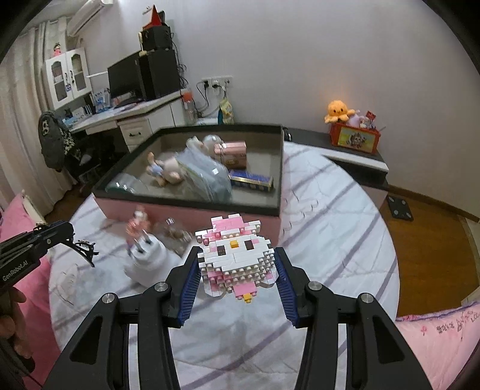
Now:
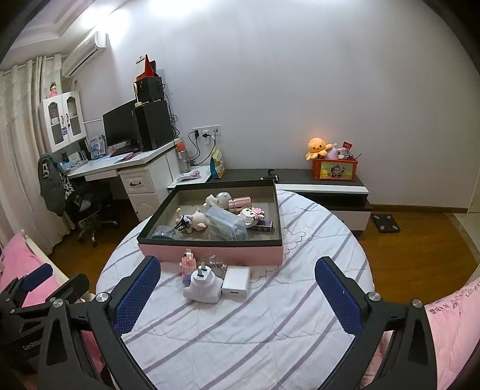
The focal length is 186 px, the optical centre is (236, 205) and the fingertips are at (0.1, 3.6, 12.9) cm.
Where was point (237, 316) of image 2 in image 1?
[192, 320]
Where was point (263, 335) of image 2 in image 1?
[224, 359]
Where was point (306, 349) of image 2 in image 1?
out of view
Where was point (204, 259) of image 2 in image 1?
[159, 224]
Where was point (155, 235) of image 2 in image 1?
[110, 186]
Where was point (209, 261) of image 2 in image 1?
[165, 227]
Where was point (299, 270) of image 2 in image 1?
[303, 259]
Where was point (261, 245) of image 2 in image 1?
[246, 212]
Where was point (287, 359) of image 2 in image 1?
out of view
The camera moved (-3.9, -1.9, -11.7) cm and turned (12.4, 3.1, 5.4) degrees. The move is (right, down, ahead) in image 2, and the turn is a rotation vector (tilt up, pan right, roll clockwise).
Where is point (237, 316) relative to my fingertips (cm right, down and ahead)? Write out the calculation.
Same point in image 1: (192, 320)
Lens distortion: noticeable, but triangulation still works here
With the camera's turn undone = (192, 320) rotated by (-12.4, -3.1, -5.4) degrees = (187, 393)
Shift in y = 393 - 316 = 77 px
Pixels from centre = 393 - 205 = 188 px
Depth = (focal length · move down - pixels from centre · move ahead) / shift = (186 · (-1.9) - 188 · (-11.7)) / 77 = (-353.4 - (-2199.6)) / 77 = 1846.2 / 77 = 24.0 cm
Right of the camera ≈ 0.2 cm
Down from the camera ≈ 16.4 cm
Offset = (right, down, depth) - fingertips = (0.2, 16.4, 24.0) - (0.1, 3.6, 12.9) = (0.1, 12.8, 11.1) cm
Between the fingers? no
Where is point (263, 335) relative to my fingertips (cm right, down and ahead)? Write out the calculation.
Same point in image 1: (224, 359)
Lens distortion: too large to triangulate
Depth ≈ 20.4 cm
Right of the camera ≈ 3.6 cm
Down from the camera ≈ 17.6 cm
Offset = (right, down, depth) - fingertips = (3.6, 17.6, 20.4) - (0.1, 3.6, 12.9) = (3.5, 14.0, 7.5) cm
Between the fingers? no
